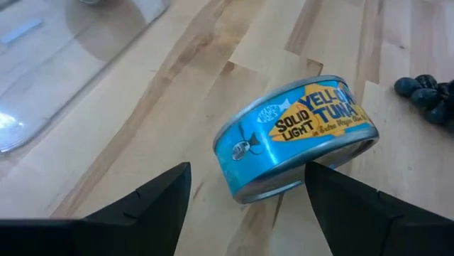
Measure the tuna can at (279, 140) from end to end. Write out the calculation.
Actual size ~ 7.1 cm
Endpoints: (222, 169), (356, 103)
Size in pixels = sqrt((356 - 222)**2 + (169 - 103)**2) = 149 px
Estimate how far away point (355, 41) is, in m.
0.26
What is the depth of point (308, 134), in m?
0.09
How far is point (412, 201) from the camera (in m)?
0.17
